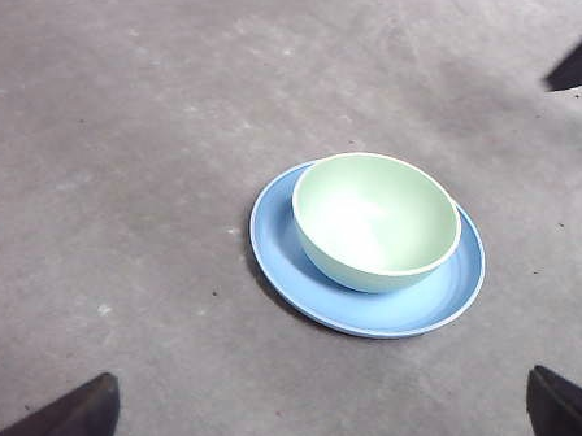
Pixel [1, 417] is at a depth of 37.6 cm.
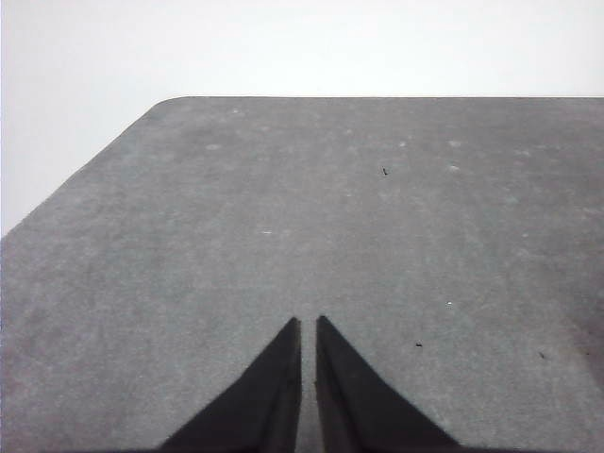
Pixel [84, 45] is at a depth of 67.9 cm.
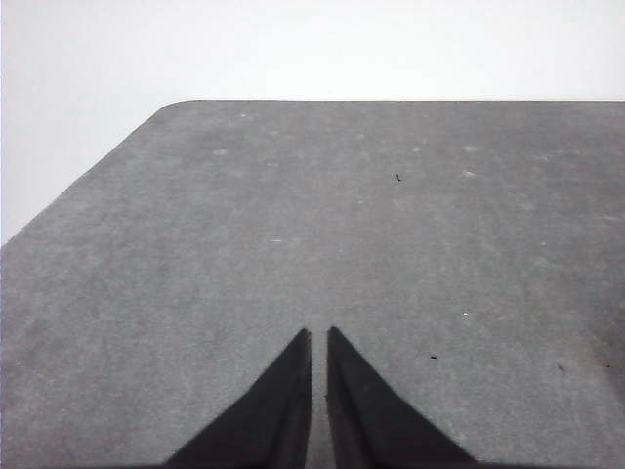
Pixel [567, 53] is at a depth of 66.3 cm.
